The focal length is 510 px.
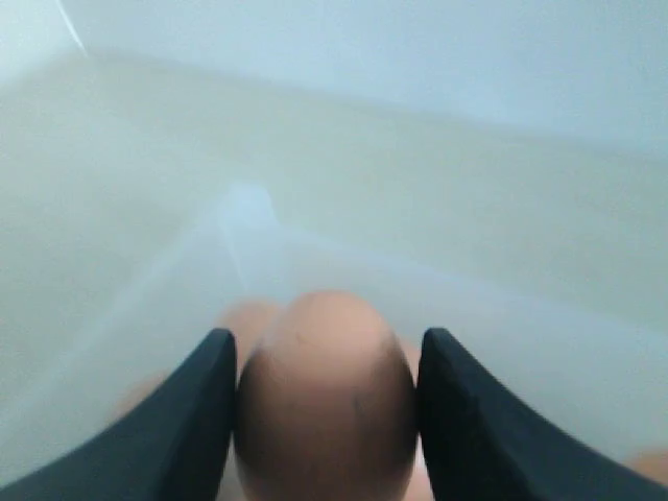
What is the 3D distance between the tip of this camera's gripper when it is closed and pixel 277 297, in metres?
0.177

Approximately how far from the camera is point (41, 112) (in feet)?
2.004

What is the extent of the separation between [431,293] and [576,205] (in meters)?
0.110

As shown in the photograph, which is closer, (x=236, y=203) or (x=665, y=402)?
(x=665, y=402)

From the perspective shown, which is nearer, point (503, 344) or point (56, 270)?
point (503, 344)

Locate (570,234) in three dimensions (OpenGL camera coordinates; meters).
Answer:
(0.134, -0.003, -0.293)

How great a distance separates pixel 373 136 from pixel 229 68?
190 mm

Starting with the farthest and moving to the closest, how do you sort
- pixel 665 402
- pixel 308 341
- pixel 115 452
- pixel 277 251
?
pixel 277 251 → pixel 665 402 → pixel 308 341 → pixel 115 452

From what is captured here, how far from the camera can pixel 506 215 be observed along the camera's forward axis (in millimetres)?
315

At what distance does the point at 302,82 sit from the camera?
1.545 ft

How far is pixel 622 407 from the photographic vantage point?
210 millimetres

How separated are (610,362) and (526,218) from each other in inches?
4.13

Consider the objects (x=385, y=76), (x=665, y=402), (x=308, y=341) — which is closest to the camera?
(x=308, y=341)

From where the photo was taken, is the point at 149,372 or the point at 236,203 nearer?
the point at 149,372

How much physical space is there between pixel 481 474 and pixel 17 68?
2.394 ft

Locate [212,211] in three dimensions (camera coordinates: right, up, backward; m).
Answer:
(-0.088, 0.013, -0.378)

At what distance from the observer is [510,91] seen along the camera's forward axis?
1.162ft

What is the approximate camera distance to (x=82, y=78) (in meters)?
0.675

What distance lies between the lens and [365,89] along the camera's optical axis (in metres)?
0.430

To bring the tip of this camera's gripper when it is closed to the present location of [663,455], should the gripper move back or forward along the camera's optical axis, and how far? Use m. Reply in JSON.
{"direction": "forward", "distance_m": 0.072}

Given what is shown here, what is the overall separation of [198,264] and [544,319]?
0.206m

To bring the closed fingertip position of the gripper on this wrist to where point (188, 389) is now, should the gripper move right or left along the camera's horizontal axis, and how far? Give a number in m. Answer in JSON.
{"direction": "left", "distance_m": 0.024}

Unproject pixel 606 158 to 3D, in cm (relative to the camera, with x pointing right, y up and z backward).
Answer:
(17.9, 4.6, -34.0)

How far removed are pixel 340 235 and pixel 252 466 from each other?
266 mm

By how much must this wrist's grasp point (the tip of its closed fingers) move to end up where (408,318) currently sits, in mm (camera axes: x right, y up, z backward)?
(40, -15, -146)

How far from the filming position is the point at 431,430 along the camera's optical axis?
0.332 ft

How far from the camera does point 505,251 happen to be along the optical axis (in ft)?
0.959
